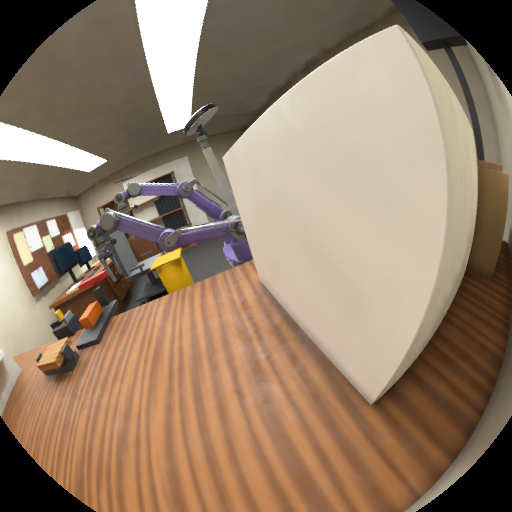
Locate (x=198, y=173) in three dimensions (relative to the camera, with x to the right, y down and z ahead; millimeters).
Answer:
(-1580, -2267, 4476)

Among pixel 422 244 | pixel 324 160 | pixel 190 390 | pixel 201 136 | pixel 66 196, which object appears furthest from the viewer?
pixel 66 196

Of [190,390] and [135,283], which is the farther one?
[135,283]

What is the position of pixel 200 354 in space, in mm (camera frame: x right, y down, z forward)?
(-137, 243, 389)

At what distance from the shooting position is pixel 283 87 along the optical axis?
7.236 ft

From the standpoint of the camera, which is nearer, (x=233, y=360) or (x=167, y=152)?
(x=233, y=360)

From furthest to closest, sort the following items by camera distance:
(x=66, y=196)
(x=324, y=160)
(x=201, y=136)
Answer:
(x=66, y=196), (x=201, y=136), (x=324, y=160)

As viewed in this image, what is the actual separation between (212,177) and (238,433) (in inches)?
205.78

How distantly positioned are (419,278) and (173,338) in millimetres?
560

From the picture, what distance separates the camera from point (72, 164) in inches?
67.85

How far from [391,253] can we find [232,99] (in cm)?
365.7

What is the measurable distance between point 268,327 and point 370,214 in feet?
1.227

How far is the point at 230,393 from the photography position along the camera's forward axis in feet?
0.919

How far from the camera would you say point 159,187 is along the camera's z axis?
932 millimetres

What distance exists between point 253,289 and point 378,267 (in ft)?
1.597

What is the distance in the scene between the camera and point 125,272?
2154 millimetres

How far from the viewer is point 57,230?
223.7 centimetres

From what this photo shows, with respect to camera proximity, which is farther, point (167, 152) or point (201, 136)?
point (167, 152)

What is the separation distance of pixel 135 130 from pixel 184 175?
2.053m

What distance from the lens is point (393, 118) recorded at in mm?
63

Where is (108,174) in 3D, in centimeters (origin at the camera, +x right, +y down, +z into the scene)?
(-401.7, -222.0, 344.5)

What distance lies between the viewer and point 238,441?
7.30 inches

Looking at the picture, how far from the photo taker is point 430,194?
6.6 cm
